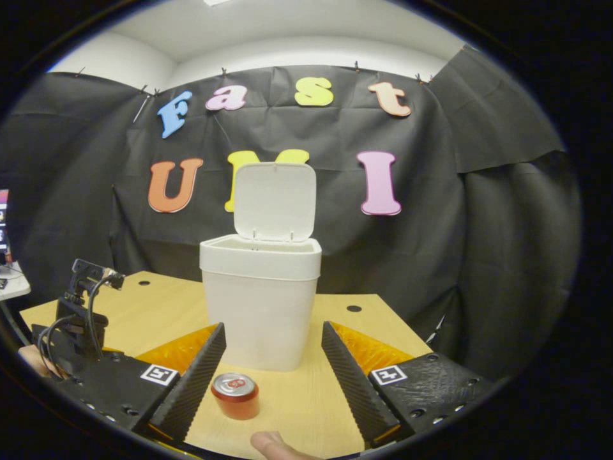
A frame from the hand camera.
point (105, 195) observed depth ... 0.68 m
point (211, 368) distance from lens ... 0.09 m
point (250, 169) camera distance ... 0.45 m
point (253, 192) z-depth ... 0.46 m
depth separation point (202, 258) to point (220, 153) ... 0.52 m
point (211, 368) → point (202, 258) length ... 0.23 m
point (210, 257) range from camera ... 0.29 m
